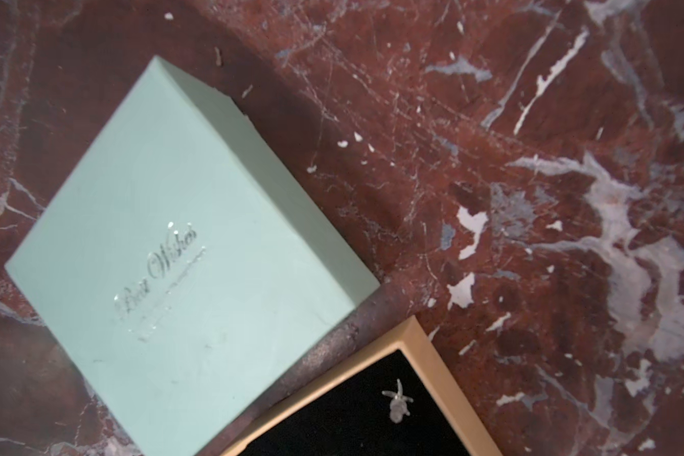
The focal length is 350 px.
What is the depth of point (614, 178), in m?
0.11
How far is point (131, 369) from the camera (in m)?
0.12
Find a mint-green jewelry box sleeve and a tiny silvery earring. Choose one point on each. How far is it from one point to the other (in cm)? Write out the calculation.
Mint-green jewelry box sleeve: pixel (185, 272), depth ~ 10.7 cm
Tiny silvery earring: pixel (397, 407), depth ~ 11.3 cm
Offset in the image plane ~ 7.7 cm
Depth offset = 11.3 - 10.7 = 0.6 cm
Total distance = sqrt(offset in the image plane**2 + depth offset**2) = sqrt(7.7**2 + 0.6**2) = 7.7 cm
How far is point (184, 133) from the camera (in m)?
0.10
